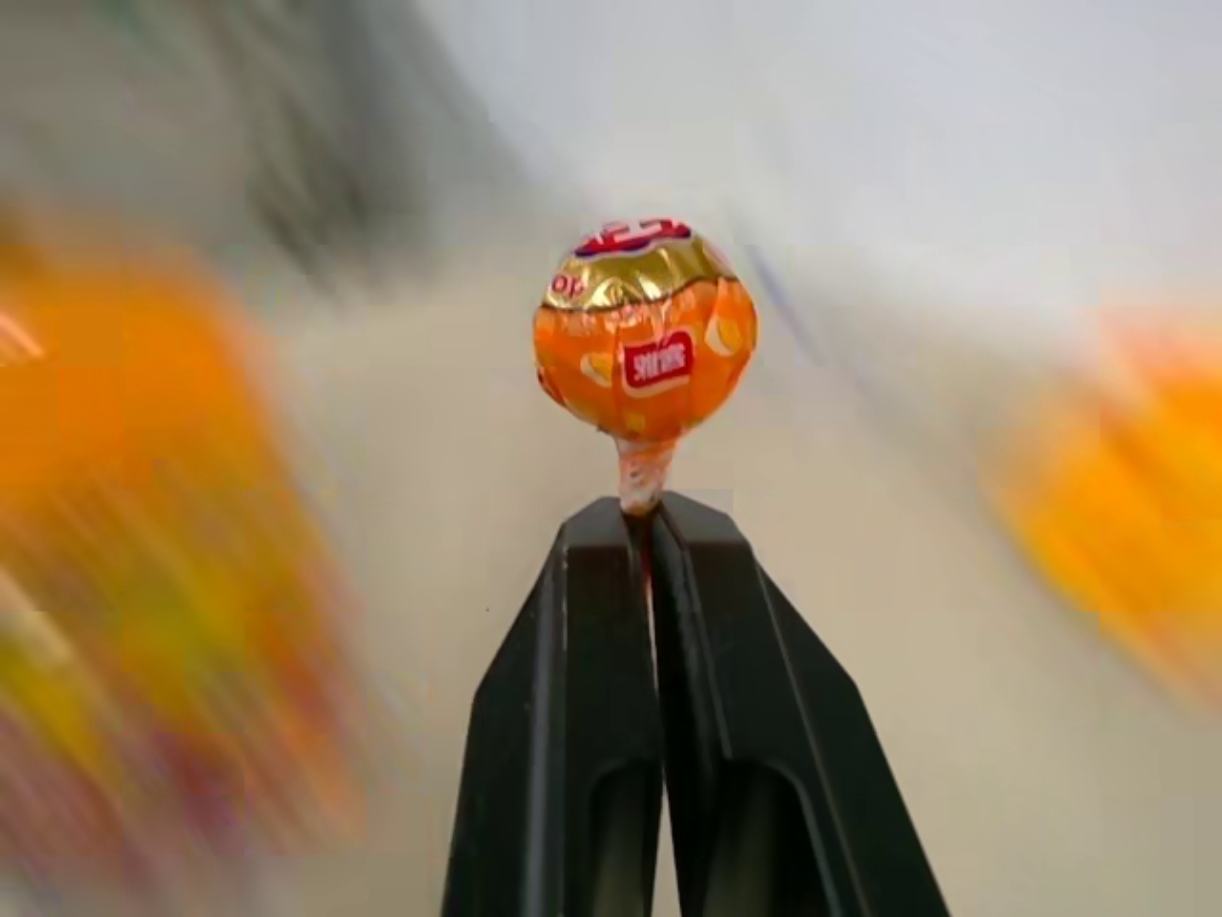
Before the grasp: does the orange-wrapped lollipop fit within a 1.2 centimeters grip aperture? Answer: nope
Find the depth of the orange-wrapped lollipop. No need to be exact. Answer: approx. 8 centimeters
